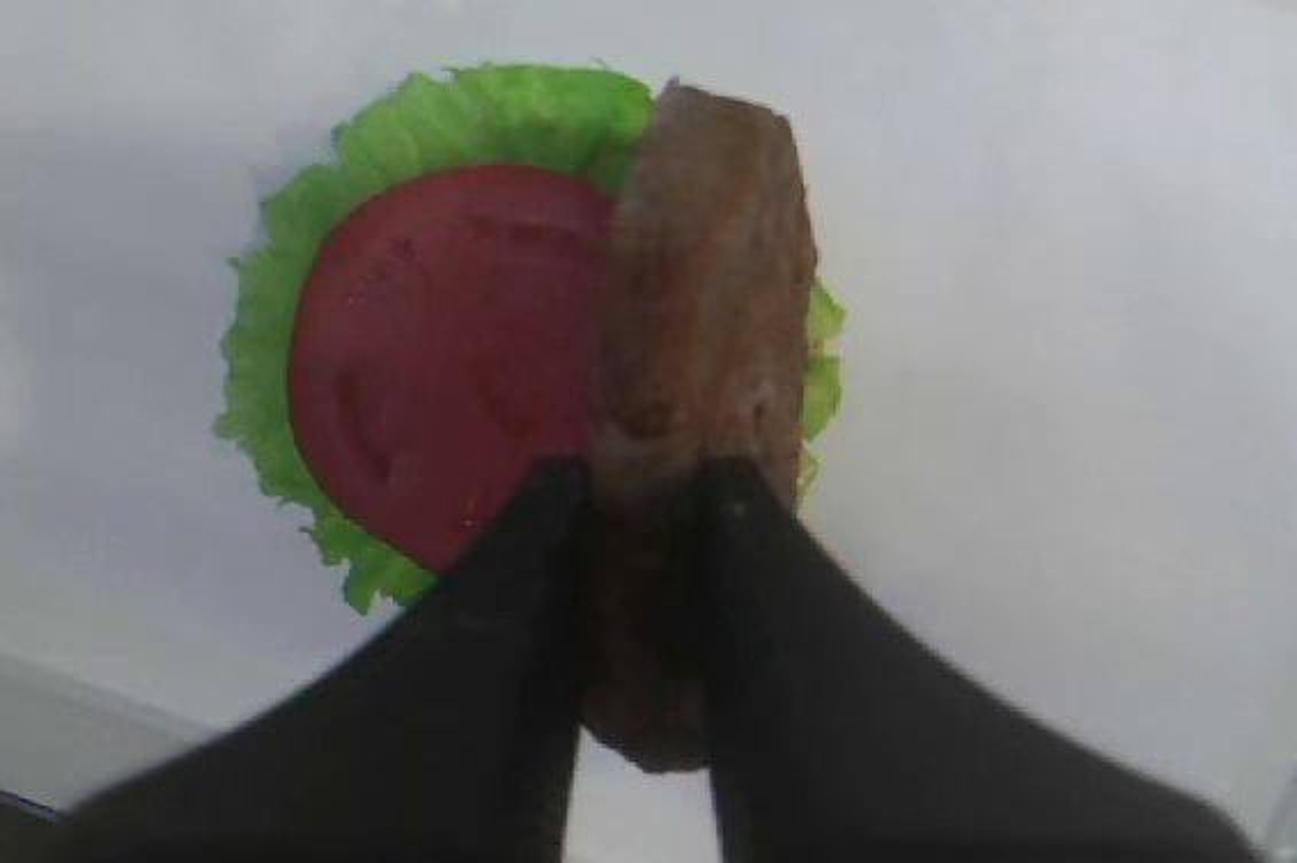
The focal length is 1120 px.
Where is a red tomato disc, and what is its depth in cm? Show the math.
Pixel: (441, 343)
Edges: (420, 562), (461, 170)
Size in the image = √((461 − 420)² + (562 − 170)²) = 394 px
True size ≈ 7.9 cm
Distance from the camera = focal length × true size ÷ size in the image = 1120 × 7.9 ÷ 394 = 22.5 cm
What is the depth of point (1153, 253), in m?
0.217
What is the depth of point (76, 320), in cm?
25.2
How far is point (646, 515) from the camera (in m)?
0.114
